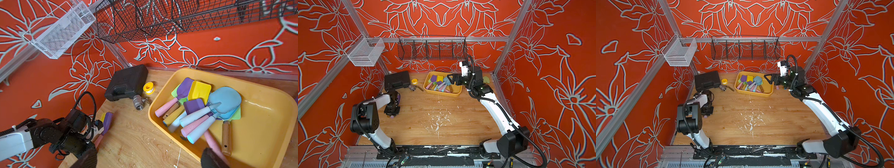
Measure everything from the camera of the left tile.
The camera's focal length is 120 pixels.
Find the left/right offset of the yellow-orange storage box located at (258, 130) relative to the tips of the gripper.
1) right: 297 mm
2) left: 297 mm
1
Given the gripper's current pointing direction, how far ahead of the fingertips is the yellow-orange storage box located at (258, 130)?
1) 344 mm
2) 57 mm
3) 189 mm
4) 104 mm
3
